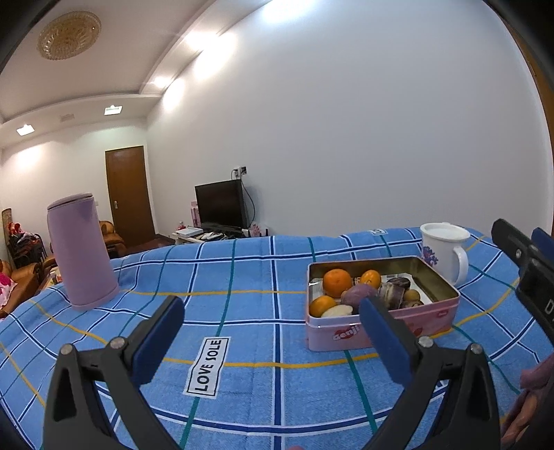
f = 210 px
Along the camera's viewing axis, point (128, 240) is 371 centimetres out.
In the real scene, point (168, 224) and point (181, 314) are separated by 390 centimetres, point to point.
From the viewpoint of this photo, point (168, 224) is 354 centimetres away.
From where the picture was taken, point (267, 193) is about 177 centimetres away.
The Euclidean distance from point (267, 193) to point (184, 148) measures 166 centimetres.
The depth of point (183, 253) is 44 centimetres.
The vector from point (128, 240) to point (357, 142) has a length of 440 centimetres.
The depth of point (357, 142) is 116 centimetres.
